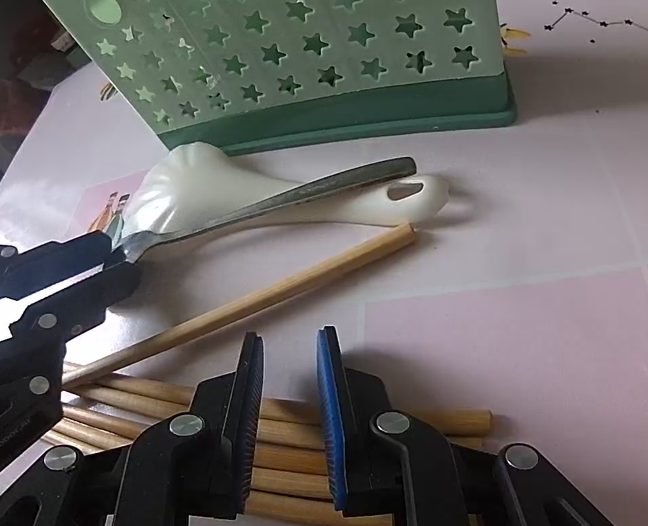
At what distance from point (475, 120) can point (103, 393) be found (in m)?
0.189

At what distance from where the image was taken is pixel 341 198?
0.156 meters

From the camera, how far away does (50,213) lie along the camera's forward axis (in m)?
0.254

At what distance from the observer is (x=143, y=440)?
7.1 cm

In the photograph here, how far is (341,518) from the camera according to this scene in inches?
3.91

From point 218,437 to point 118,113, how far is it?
1.014 feet

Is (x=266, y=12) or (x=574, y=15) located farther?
(x=574, y=15)

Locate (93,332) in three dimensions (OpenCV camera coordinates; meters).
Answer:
(-0.109, 0.035, 0.174)

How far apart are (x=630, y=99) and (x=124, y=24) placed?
0.732ft

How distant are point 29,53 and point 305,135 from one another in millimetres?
976

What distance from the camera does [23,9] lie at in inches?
26.58

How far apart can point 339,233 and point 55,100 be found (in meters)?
0.476

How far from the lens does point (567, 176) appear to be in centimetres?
13.3

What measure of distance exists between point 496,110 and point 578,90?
4.6 centimetres

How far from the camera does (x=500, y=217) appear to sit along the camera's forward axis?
0.443 feet

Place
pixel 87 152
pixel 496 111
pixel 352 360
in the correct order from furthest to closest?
pixel 87 152 → pixel 496 111 → pixel 352 360

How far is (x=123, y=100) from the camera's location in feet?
1.017

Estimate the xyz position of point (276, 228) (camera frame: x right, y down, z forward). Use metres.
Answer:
(-0.019, -0.014, 0.168)

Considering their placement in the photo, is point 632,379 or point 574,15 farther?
point 574,15

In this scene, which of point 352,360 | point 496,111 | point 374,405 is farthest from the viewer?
point 496,111

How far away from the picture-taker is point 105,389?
0.484ft

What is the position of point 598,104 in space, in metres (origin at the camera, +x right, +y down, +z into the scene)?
(0.120, -0.066, 0.141)
